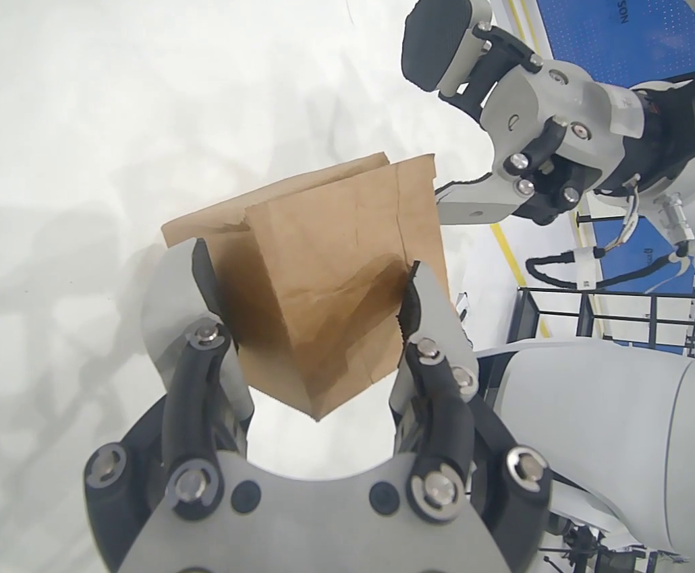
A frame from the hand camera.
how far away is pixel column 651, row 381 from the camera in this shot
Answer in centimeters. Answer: Approx. 37.3 cm.
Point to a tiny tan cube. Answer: There isn't a tiny tan cube in this view.
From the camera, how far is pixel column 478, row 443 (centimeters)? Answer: Approx. 8.3 cm.
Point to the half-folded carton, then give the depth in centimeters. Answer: column 344, row 233, 11.4 cm
